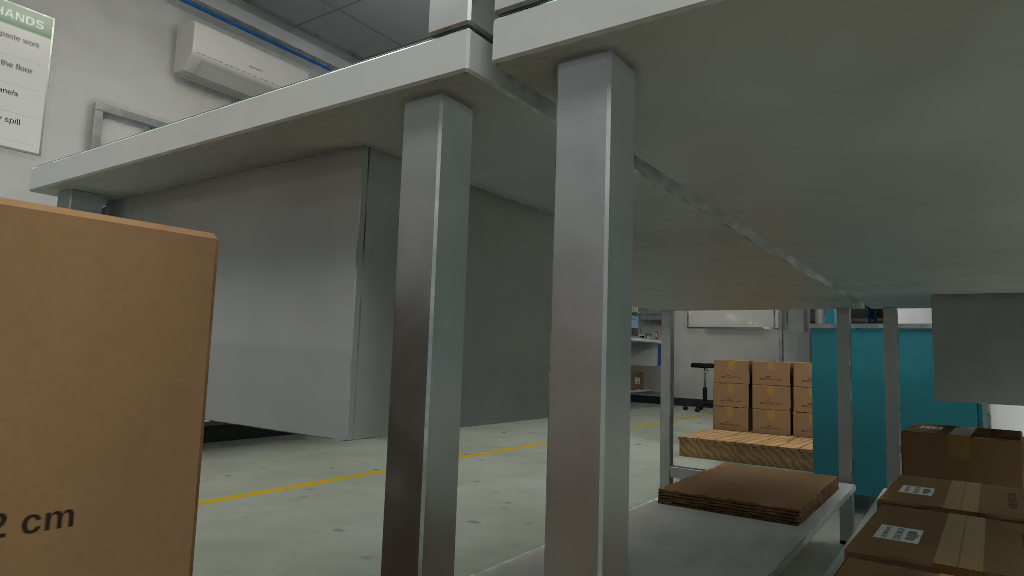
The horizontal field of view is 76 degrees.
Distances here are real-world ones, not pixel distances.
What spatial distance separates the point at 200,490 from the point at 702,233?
2429 mm

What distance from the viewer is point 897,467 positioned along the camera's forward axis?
2.105 meters

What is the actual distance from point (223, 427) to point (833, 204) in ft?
13.117

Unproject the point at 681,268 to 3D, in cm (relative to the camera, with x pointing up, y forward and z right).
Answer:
(4.2, 141.1, 36.4)

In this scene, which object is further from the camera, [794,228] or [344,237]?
[794,228]

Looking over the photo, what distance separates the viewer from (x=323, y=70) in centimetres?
475.5

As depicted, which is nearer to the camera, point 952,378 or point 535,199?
point 535,199

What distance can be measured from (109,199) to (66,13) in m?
3.288

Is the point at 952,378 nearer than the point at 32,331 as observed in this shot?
No

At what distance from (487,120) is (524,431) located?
4.679 meters

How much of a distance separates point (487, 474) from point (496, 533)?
3.465 ft

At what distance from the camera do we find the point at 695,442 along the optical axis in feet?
13.117

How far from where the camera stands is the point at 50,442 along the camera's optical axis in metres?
0.342

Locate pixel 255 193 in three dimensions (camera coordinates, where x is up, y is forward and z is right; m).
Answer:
(0.104, 0.721, -0.282)

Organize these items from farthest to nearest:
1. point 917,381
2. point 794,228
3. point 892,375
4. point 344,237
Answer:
1. point 917,381
2. point 892,375
3. point 794,228
4. point 344,237

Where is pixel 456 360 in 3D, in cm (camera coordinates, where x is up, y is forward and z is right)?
(-5.5, 50.0, -4.2)

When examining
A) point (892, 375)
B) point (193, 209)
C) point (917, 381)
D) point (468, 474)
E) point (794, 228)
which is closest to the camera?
point (193, 209)

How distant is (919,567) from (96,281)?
89.8cm

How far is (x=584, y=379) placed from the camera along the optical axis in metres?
0.402

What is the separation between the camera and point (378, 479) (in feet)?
9.835

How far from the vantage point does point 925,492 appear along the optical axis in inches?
47.85

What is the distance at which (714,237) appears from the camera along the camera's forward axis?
104.4 cm

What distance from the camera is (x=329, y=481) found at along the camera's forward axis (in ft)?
9.559
